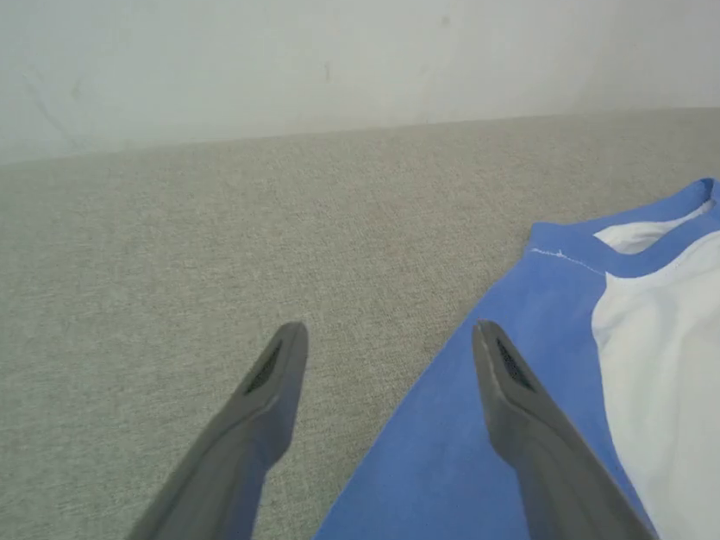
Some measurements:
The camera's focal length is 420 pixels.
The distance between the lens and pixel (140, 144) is 47.4 centimetres.
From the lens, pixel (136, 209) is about 27.5 centimetres away.
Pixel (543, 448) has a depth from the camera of 6.6 centimetres.
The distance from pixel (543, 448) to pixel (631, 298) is 17.5 centimetres.
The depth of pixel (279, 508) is 15.2 centimetres.
